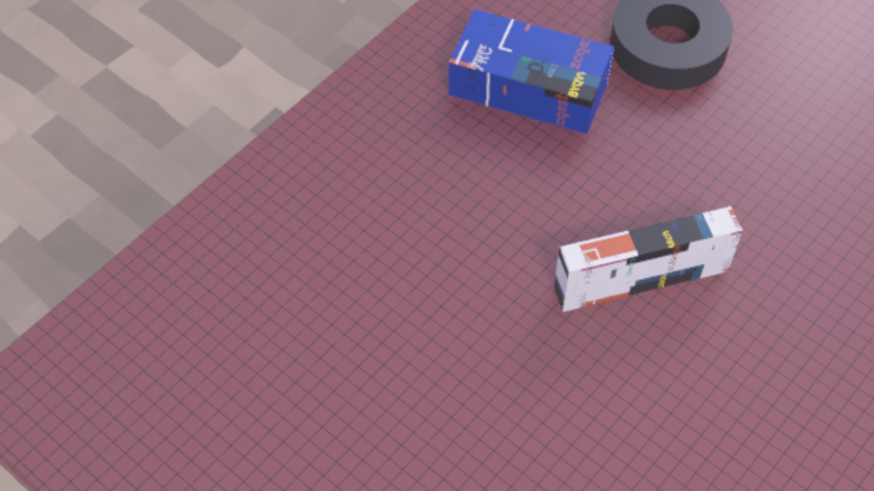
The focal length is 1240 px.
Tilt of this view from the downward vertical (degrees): 33
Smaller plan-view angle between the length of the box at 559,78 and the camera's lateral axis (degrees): 21
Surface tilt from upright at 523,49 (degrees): 90
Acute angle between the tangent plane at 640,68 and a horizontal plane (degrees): 89
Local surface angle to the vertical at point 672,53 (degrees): 90
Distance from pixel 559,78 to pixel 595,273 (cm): 13.1
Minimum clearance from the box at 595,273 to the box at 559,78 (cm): 9.3
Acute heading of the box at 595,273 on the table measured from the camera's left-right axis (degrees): 15
